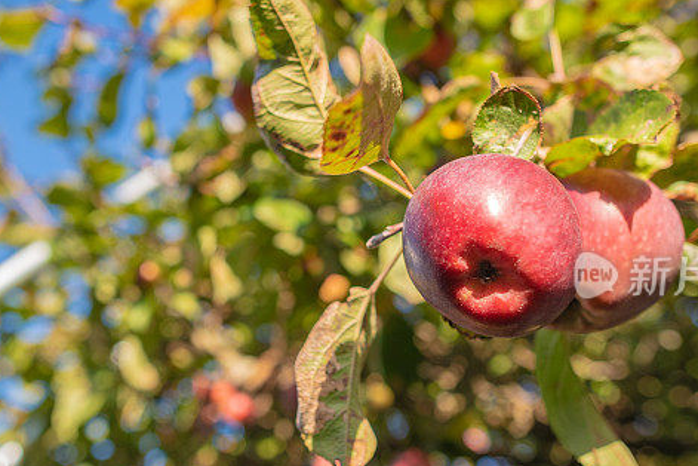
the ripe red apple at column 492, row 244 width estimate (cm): 7
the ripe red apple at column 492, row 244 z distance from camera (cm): 29
